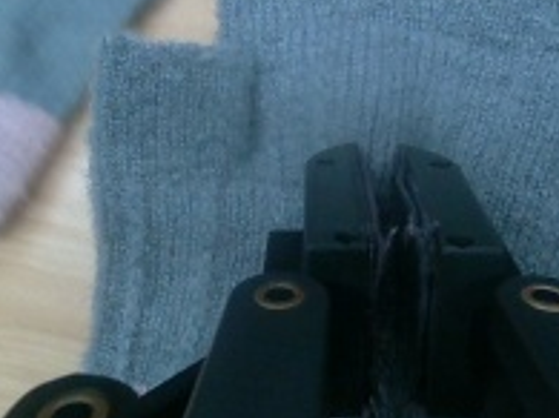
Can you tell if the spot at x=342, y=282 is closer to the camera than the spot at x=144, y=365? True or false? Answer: true
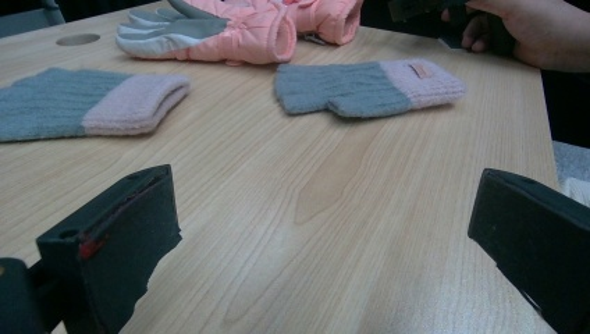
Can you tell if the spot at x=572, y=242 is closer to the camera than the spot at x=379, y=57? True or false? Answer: true
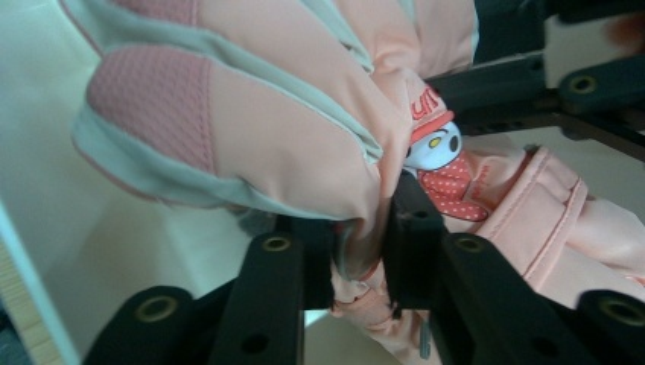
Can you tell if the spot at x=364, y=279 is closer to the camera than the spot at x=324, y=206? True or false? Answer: false
